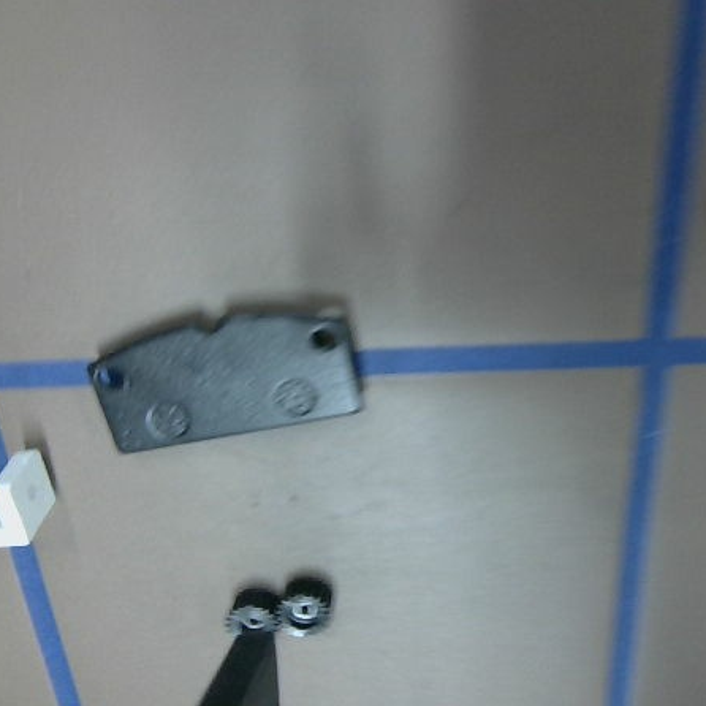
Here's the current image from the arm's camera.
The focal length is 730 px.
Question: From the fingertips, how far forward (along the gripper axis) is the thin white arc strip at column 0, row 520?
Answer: 9.7 centimeters

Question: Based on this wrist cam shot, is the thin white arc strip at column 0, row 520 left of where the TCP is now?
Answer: yep

